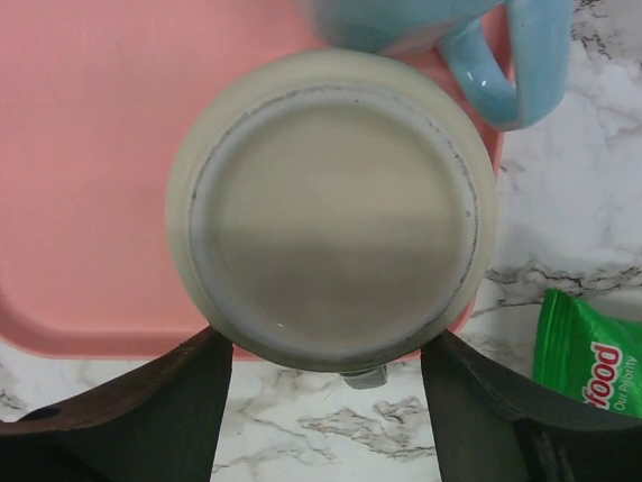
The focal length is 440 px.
Is the pink tray located at (81, 169) right or left of the gripper's fingertips from this viewpoint?
left

The pink tray located at (81, 169) is the destination. Which way should the cream mug be pushed: left or right?
left

compared to the cream mug, is the pink tray located at (81, 169) farther from or closer to the camera?
farther

